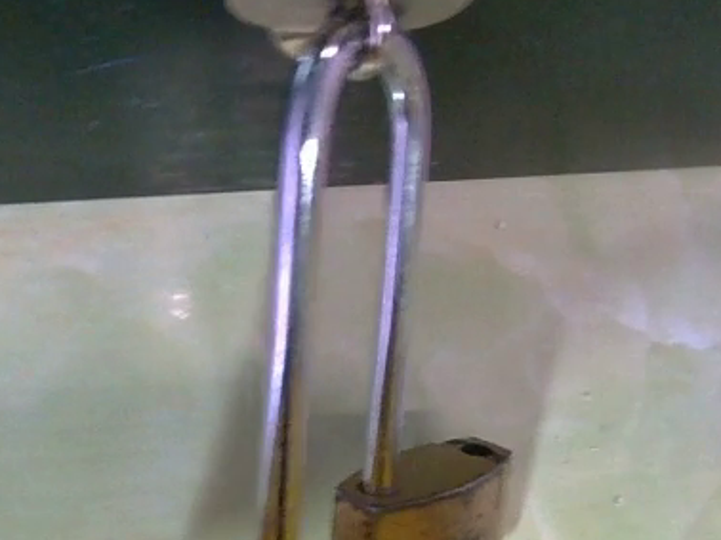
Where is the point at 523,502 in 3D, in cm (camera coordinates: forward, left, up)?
(12.3, -2.7, -3.9)

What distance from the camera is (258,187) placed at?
4.79 inches

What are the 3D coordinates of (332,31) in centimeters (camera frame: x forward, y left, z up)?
(7.1, 0.3, 2.2)

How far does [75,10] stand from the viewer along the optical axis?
69mm

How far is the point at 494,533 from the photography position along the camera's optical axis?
100 mm

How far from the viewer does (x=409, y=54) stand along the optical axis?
74 mm

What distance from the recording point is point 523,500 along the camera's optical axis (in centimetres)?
12.3

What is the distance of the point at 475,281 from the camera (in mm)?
132

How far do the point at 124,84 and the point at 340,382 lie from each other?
0.188ft

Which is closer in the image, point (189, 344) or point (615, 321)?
point (189, 344)

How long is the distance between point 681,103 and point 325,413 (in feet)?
0.242

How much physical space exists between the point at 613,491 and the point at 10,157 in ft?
0.357

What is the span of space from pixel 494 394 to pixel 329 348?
0.099 feet

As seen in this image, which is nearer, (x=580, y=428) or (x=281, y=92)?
(x=281, y=92)

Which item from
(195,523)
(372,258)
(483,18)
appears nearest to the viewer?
(483,18)

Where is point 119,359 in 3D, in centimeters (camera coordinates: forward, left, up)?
(10.9, 3.5, -1.3)

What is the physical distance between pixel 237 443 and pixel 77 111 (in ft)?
0.171

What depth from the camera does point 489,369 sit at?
12.8 centimetres

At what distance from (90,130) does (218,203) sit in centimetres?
3.1

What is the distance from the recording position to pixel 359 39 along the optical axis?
0.070 m

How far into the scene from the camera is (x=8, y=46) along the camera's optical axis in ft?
0.240

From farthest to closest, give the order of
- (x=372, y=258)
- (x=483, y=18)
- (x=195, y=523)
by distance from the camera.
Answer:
(x=372, y=258) → (x=195, y=523) → (x=483, y=18)

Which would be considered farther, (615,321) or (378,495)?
(615,321)
